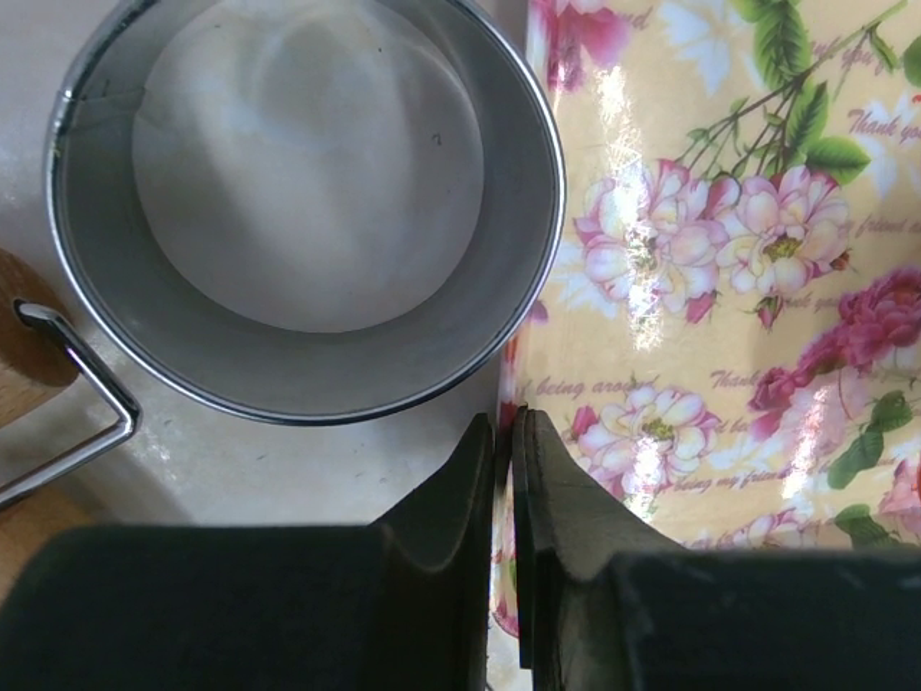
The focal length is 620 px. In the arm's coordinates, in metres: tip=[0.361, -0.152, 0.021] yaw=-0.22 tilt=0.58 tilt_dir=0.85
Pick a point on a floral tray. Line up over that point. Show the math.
Floral tray: at (818, 258)
Where the gripper would land: (512, 426)
Error right in the image ~ 0.081 m
Error up in the image ~ 0.037 m
Image right, in the arm's axes = (cos(yaw), sin(yaw)) = (cos(-0.22), sin(-0.22)) = (0.976, -0.218)
Image up, in the arm's axes = (-sin(yaw), cos(yaw)) = (0.218, 0.976)
Move = error right * image right + error up * image up = 0.081 * (0.976, -0.218) + 0.037 * (0.218, 0.976) = (0.087, 0.018) m
New position = tip + move = (0.361, -0.152) + (0.087, 0.018) = (0.448, -0.134) m
Distance to move = sqrt(0.087**2 + 0.018**2) = 0.089 m
Lined up to begin with (within 0.02 m)? 0.089 >= 0.02, so no
